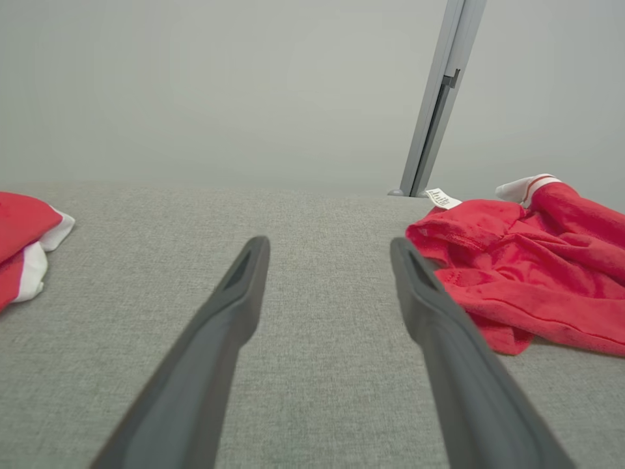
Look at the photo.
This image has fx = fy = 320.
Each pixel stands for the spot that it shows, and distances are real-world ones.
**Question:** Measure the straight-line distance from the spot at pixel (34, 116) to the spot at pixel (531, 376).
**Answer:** 868 millimeters

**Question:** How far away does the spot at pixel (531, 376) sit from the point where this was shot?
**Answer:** 190 millimeters

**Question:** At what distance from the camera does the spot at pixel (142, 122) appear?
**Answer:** 637 millimeters

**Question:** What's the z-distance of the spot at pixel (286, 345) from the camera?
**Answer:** 202 millimeters

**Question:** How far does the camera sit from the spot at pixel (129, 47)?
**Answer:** 566 millimeters

